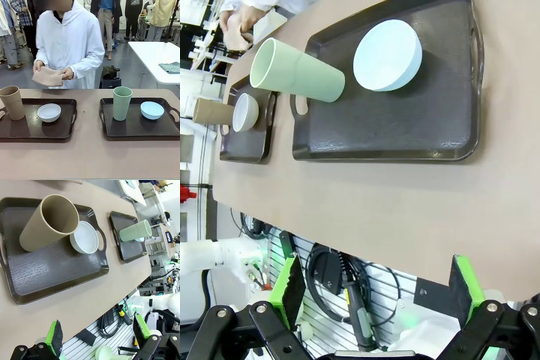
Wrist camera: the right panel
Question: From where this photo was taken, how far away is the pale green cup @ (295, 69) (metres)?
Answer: 0.431

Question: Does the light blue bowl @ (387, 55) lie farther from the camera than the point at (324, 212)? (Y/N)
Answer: N

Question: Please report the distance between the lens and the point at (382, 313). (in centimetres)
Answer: 59.0

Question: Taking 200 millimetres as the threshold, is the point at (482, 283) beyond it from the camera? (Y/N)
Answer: Y

